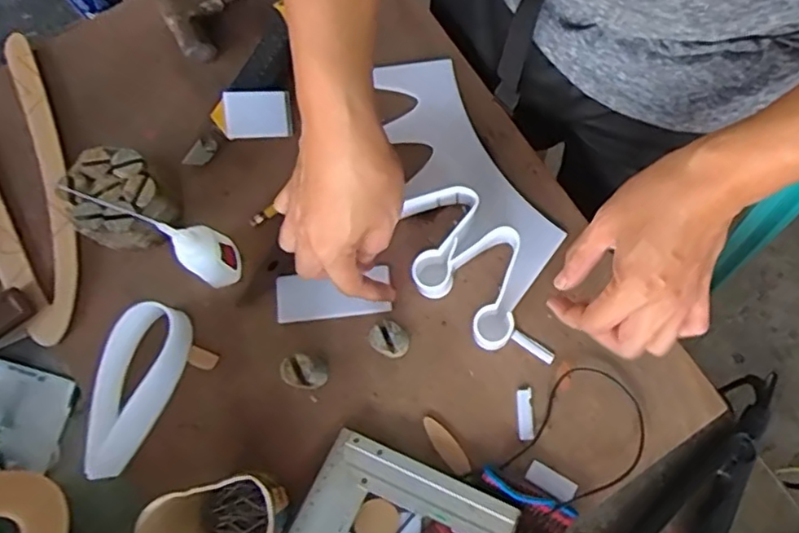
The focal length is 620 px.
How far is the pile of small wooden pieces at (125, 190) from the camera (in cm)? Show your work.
Edge pixels: (64, 206), (178, 207)
True size ≈ 9.2 cm
Size in the image = sqrt((178 - 64)^2 + (207 - 206)^2) = 114 px
Depth = focal length * true size / size in the image = 620 * 9.2 / 114 = 50.0 cm
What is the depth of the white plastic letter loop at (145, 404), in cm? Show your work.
Edge pixels: (164, 304), (97, 479)
True size ≈ 14.4 cm
Size in the image = sqrt((164 - 97)^2 + (479 - 304)^2) = 187 px
Depth = focal length * true size / size in the image = 620 * 14.4 / 187 = 47.7 cm
